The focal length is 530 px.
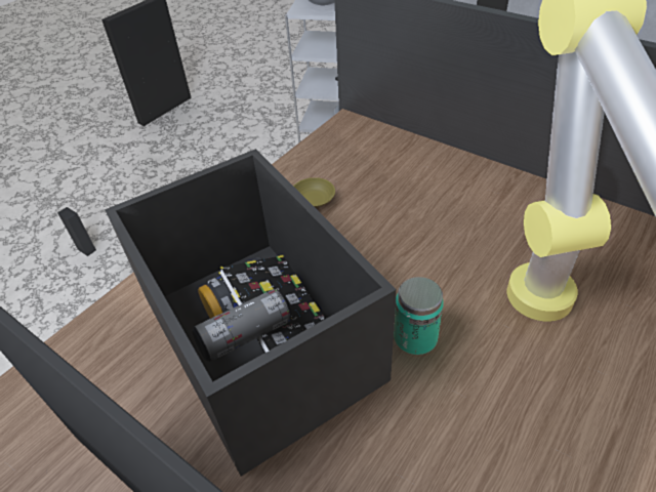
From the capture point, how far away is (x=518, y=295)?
0.89m

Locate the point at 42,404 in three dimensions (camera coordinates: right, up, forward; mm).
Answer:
(-444, -246, 828)

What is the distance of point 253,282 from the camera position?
2.726 ft

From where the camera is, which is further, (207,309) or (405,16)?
(405,16)

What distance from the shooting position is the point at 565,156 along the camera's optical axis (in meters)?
0.73

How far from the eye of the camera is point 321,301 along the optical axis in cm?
91.2

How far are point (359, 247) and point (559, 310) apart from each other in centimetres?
37.0

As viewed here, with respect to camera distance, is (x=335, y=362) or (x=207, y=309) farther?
(x=207, y=309)

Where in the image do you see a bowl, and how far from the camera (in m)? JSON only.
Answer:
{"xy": [316, 191], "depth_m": 1.152}

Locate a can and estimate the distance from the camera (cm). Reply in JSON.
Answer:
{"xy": [242, 324], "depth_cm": 73.2}

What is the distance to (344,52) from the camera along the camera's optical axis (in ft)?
4.18

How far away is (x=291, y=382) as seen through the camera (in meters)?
0.66

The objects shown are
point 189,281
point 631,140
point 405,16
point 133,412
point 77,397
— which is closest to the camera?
point 77,397

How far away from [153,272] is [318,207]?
1.176ft

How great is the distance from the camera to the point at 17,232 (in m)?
2.46

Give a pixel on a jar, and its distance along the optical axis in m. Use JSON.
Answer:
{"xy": [417, 315], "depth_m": 0.783}

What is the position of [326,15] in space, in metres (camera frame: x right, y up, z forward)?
(-0.006, 0.840, 1.946)

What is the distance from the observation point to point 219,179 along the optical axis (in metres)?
0.88

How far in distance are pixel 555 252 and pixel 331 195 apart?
486mm

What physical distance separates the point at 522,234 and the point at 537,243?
0.24m
